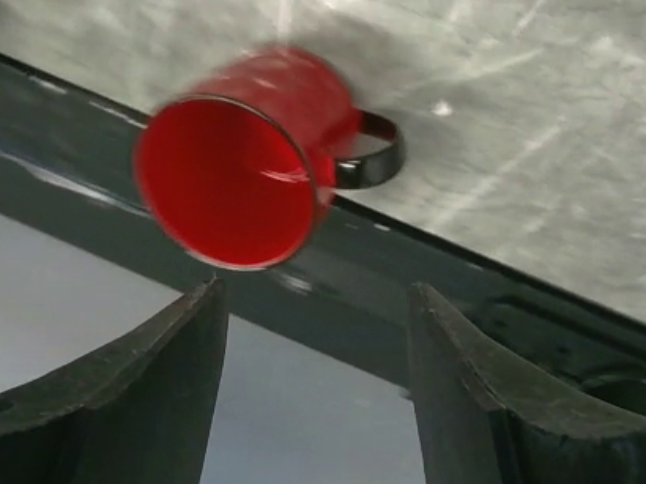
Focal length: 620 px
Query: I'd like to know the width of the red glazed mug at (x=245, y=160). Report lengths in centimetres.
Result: ~7.8 cm
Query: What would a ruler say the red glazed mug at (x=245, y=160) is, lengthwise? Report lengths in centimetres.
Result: ~11.6 cm
